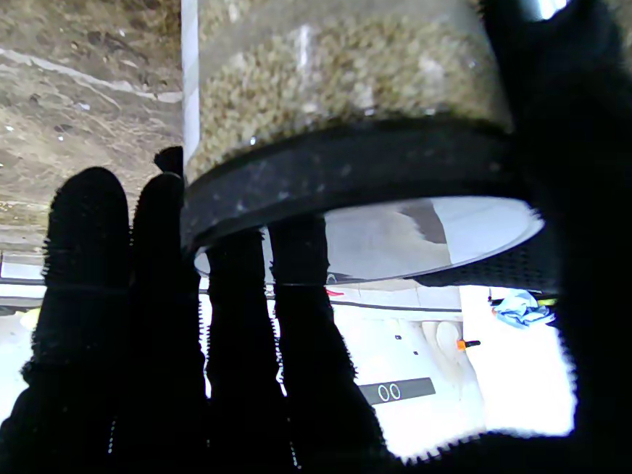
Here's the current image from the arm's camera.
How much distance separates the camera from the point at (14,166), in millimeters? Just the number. 208
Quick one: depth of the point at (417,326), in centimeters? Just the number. 81.1
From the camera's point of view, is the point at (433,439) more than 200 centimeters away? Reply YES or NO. NO
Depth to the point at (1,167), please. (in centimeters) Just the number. 20.8
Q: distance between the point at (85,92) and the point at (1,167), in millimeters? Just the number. 101
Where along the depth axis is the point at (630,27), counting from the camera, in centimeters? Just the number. 17.4
